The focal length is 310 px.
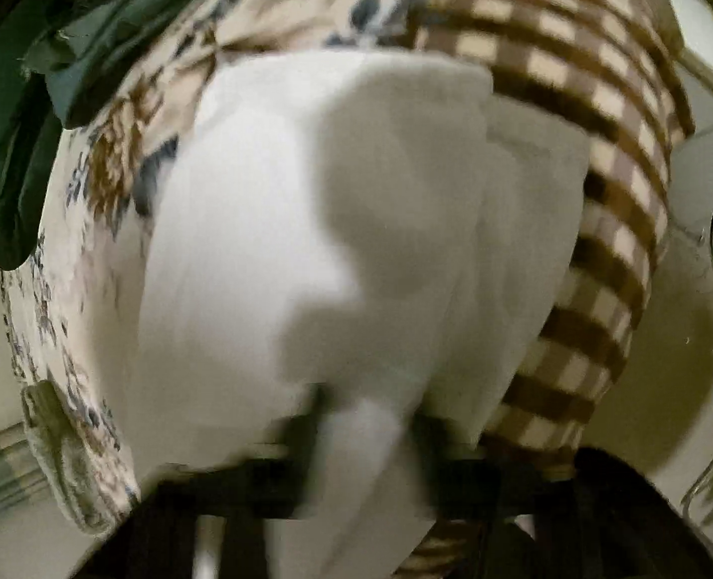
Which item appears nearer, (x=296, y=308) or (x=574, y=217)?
(x=574, y=217)

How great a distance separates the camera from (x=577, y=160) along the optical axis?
0.08 m

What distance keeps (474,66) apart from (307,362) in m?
0.14

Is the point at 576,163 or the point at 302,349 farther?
the point at 302,349

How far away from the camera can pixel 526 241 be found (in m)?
0.09

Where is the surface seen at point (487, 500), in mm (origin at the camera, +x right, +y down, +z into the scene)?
(32, 51, 57)

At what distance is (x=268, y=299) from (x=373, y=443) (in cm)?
7.3

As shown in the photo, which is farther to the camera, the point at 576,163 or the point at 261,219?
the point at 261,219

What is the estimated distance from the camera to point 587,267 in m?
0.09

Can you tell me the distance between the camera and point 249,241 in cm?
12.8

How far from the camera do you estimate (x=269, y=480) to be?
66 mm

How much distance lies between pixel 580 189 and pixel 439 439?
0.319 feet

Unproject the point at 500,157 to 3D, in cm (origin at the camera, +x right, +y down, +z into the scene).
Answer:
(4.8, -4.6, 9.0)

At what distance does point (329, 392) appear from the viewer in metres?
0.12

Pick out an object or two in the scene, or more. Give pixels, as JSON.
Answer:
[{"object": "white pants", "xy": [356, 254]}]

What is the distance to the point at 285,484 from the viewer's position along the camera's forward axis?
0.07 m

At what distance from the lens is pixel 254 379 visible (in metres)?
0.13

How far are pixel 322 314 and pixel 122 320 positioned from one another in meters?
0.20
